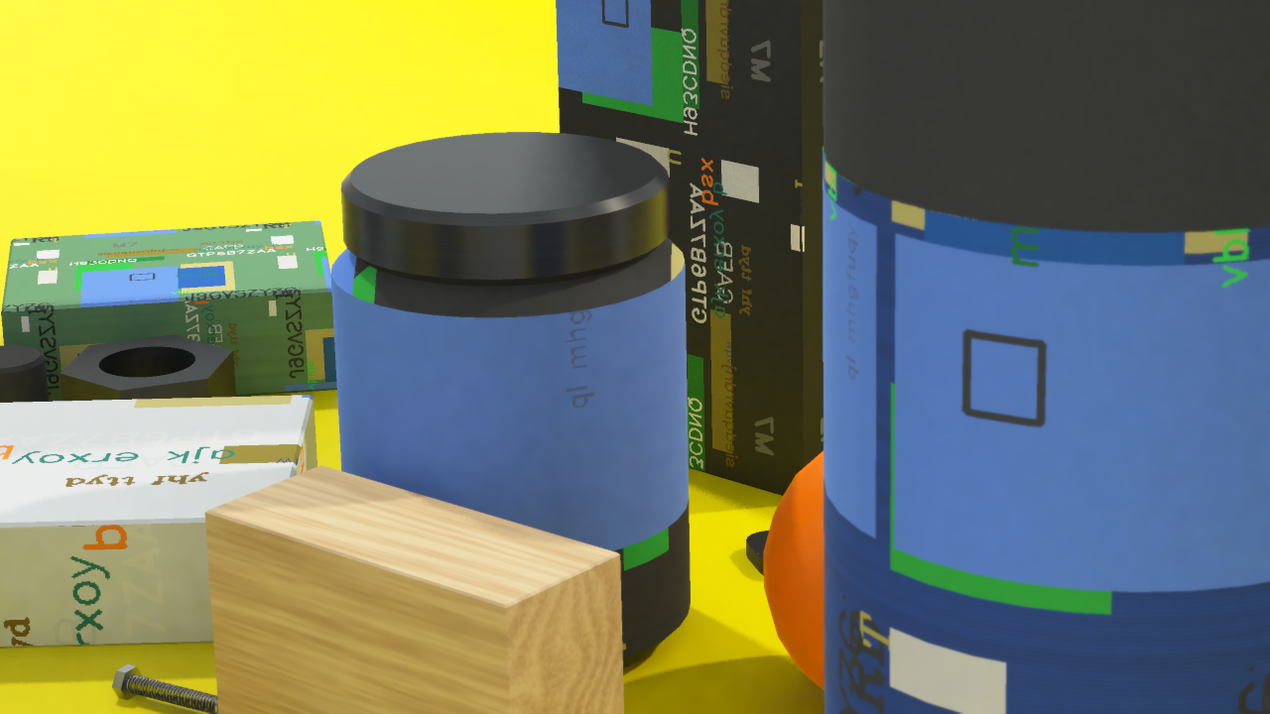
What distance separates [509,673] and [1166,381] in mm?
191

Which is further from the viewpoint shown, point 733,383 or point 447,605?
point 733,383

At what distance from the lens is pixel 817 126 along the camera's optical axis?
737 millimetres

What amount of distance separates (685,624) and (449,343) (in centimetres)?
9.7

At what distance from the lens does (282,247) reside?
87.6 cm

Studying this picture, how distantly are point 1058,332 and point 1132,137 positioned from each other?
2.9 cm

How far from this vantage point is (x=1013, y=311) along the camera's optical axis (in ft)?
1.429

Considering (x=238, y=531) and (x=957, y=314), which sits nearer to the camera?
(x=957, y=314)

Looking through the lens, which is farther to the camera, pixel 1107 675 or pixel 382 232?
pixel 382 232

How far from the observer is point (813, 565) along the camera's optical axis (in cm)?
62.5

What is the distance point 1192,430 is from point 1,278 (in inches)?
22.84

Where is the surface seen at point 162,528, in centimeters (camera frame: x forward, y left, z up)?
(68.2, 10.1, -3.6)

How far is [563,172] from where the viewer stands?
660 mm

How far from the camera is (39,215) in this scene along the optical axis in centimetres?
101.5

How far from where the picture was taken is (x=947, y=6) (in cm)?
42.8

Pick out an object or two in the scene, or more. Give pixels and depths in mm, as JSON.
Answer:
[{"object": "bolt", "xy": [161, 691], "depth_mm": 659}, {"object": "jar", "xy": [524, 346], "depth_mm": 635}]

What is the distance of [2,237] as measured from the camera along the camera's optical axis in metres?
0.992

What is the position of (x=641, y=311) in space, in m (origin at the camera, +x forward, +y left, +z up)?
(0.646, -0.001, 0.009)
